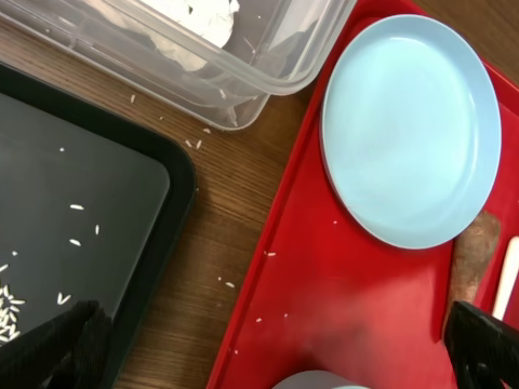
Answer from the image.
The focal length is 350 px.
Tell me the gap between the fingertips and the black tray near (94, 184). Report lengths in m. The fingertips are 0.162 m from the black tray near (94, 184).
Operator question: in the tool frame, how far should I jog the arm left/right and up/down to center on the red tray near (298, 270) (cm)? The sideways and vertical offset from the gripper's axis to the red tray near (298, 270) is 1.6 cm to the right and 9.4 cm down.
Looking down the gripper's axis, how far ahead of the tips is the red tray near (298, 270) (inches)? That'd be 5.5 in.
